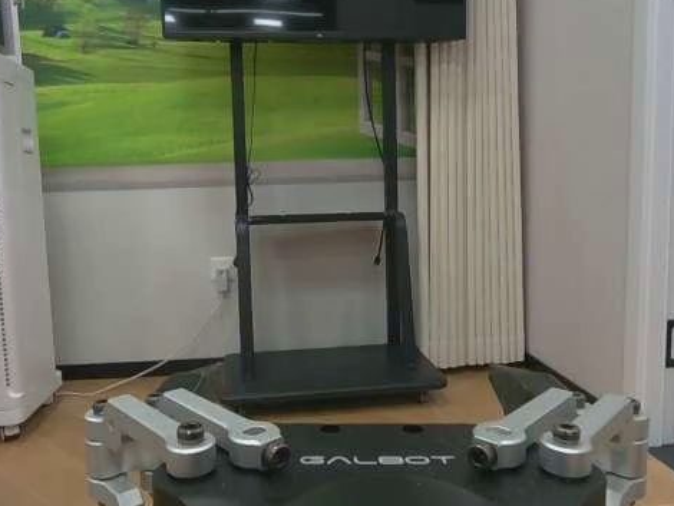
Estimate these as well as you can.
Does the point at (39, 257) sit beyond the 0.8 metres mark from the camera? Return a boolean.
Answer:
True
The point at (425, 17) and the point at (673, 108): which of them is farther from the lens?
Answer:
The point at (425, 17)
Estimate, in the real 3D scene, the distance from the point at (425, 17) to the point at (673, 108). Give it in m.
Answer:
Roughly 0.80 metres
